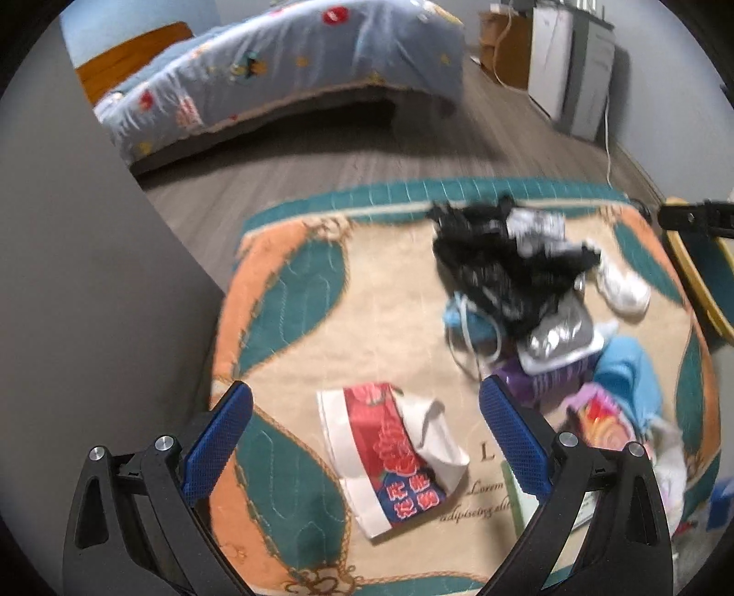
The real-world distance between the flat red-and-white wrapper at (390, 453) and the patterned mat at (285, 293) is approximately 156 millimetres.
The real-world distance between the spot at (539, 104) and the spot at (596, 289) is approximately 1273 millimetres.
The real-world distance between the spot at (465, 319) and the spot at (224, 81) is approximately 1035 millimetres.
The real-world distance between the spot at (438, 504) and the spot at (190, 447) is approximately 138 millimetres.
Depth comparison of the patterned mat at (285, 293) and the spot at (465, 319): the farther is the patterned mat at (285, 293).
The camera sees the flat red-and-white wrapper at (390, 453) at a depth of 148 millimetres.
